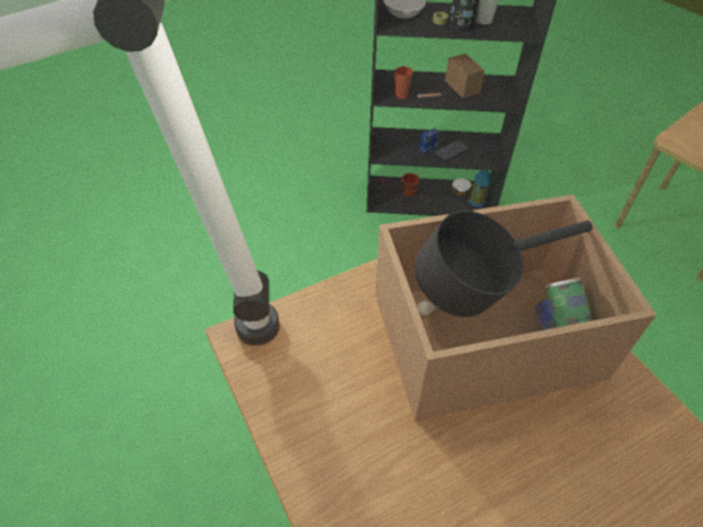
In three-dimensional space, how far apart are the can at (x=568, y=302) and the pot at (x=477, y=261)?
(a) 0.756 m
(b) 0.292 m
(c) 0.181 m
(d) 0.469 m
(c) 0.181 m
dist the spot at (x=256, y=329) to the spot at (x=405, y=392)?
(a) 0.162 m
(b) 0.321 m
(b) 0.321 m
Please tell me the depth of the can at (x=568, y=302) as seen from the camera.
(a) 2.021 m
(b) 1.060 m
(b) 1.060 m
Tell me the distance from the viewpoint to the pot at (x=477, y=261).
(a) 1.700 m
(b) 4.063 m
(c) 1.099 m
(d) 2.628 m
(c) 1.099 m
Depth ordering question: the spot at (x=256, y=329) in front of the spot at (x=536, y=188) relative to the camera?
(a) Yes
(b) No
(a) Yes
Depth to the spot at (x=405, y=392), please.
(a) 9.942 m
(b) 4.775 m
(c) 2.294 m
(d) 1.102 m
(d) 1.102 m
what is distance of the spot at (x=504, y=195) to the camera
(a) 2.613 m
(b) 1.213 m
(a) 2.613 m
